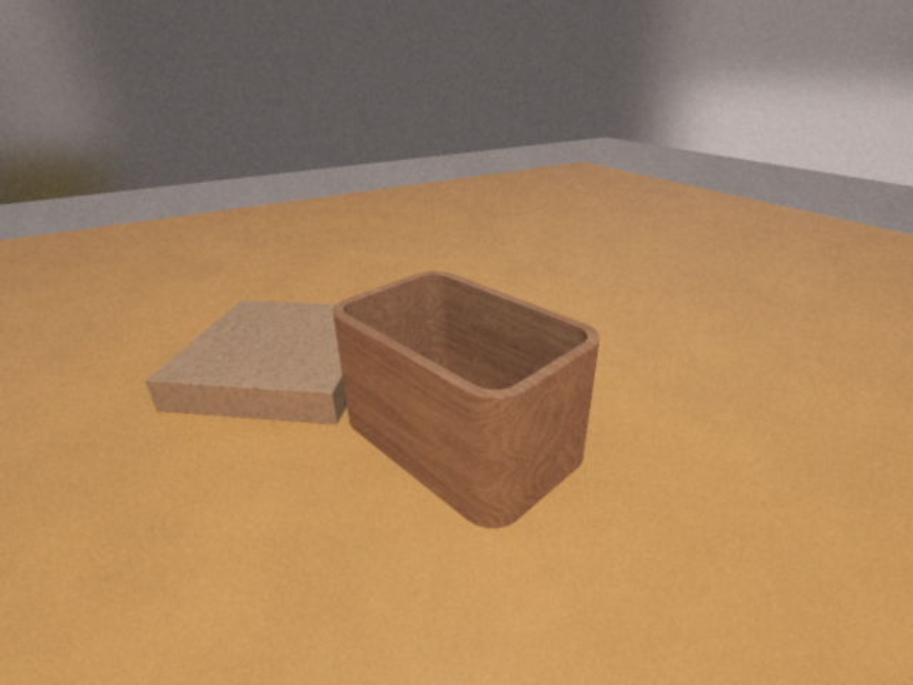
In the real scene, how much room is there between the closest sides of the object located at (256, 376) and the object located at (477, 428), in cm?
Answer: 0.5cm
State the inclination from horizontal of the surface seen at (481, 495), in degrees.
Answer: 90 degrees
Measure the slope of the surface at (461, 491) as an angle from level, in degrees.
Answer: 90 degrees
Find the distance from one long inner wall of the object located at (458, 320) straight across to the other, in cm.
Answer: 7.6cm
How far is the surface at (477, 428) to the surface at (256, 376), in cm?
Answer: 17.3cm
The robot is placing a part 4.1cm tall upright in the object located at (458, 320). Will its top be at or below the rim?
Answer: yes
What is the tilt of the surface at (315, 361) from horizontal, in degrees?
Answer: 0 degrees
